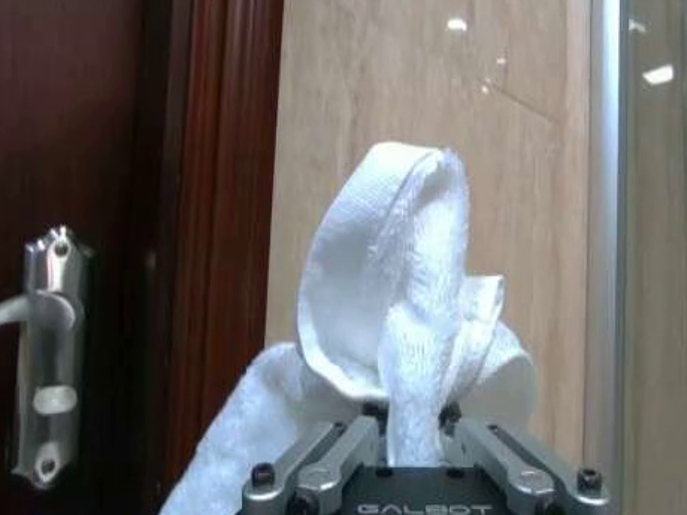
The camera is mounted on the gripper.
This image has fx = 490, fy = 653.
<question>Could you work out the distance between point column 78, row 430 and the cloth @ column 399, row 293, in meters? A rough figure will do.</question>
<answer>Looks like 0.35m.</answer>
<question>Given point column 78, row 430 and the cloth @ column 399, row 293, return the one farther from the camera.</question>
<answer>The more distant is point column 78, row 430.</answer>
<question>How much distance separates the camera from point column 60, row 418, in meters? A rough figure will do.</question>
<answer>Roughly 0.41m from the viewpoint.</answer>
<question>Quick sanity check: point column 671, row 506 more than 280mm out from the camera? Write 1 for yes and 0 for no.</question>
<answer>1</answer>
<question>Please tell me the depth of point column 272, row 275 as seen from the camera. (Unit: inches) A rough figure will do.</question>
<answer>Somewhere near 16in.</answer>
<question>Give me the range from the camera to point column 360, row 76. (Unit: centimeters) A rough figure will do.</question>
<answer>I'd estimate 47cm.</answer>
